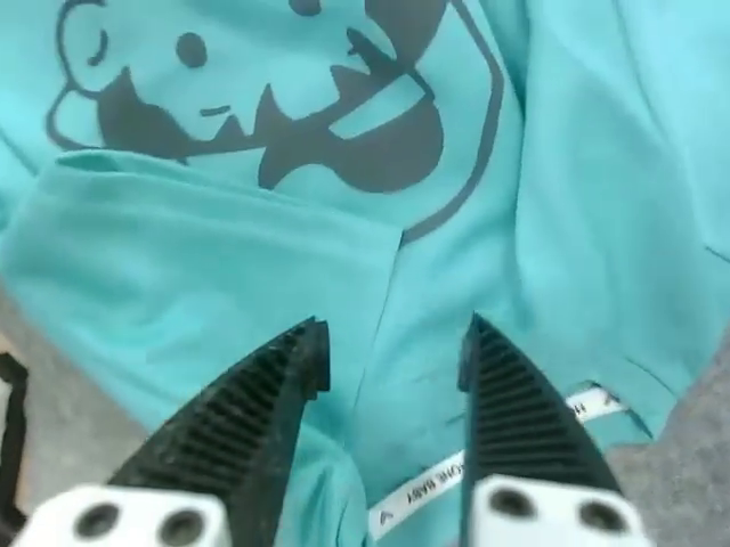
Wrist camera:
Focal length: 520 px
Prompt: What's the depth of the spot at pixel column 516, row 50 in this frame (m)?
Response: 0.158 m

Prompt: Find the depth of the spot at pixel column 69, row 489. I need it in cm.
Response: 19.8 cm

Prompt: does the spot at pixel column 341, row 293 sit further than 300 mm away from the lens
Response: no

